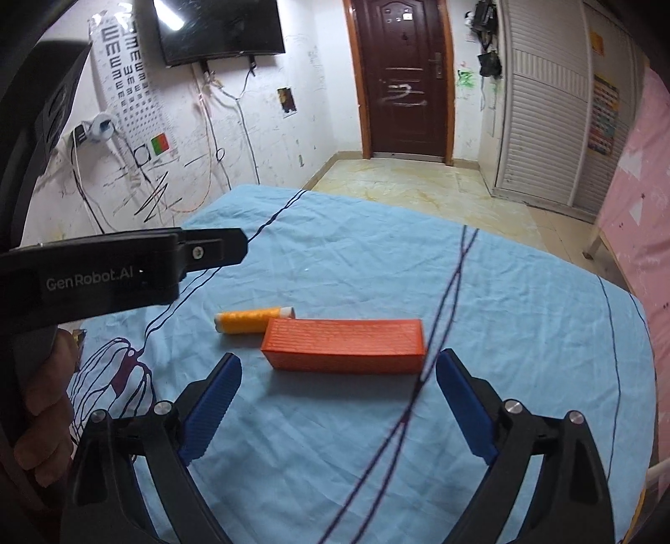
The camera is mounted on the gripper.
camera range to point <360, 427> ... 0.124 metres.
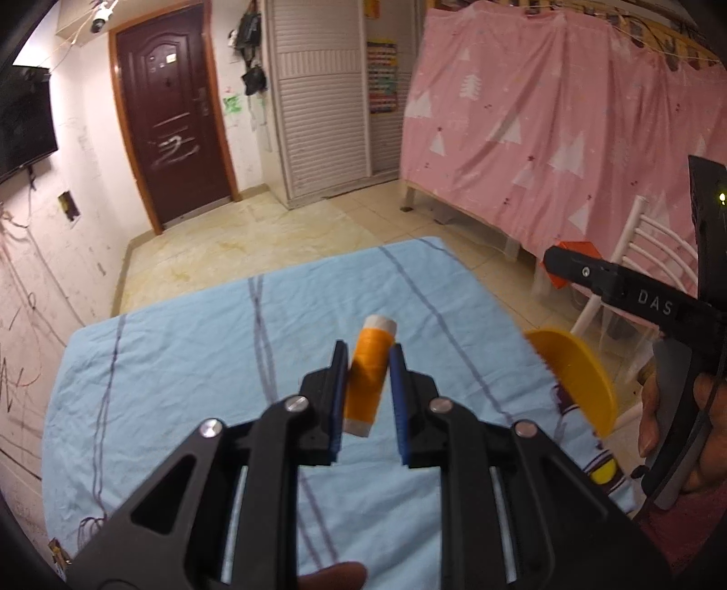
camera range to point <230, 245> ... 1.780 metres.
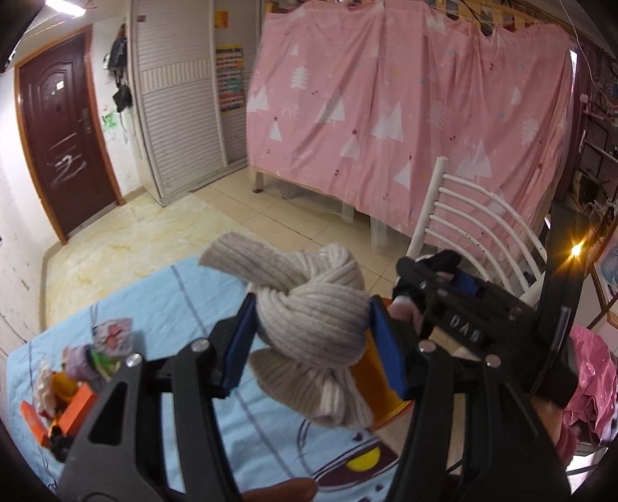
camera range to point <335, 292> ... 0.106 metres.
